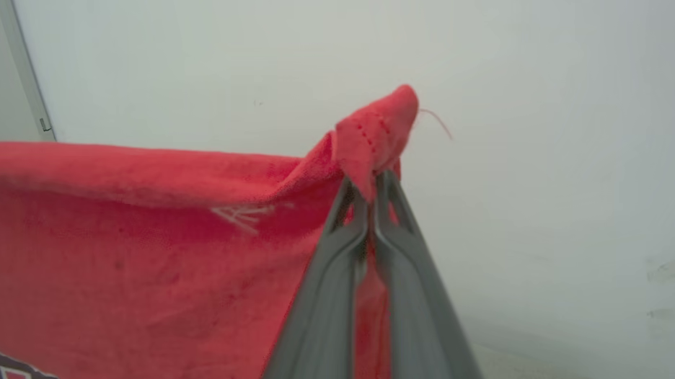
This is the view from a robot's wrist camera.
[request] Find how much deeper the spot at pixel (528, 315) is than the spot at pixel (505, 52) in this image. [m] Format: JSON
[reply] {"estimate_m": 0.167}
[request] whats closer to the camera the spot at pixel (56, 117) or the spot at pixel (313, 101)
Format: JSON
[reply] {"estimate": "spot at pixel (313, 101)"}
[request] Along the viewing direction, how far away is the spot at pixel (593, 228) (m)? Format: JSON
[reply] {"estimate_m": 0.530}
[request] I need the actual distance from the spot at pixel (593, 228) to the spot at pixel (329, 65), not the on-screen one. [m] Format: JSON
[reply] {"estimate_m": 0.504}
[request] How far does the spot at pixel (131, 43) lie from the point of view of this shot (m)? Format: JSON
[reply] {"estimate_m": 0.732}
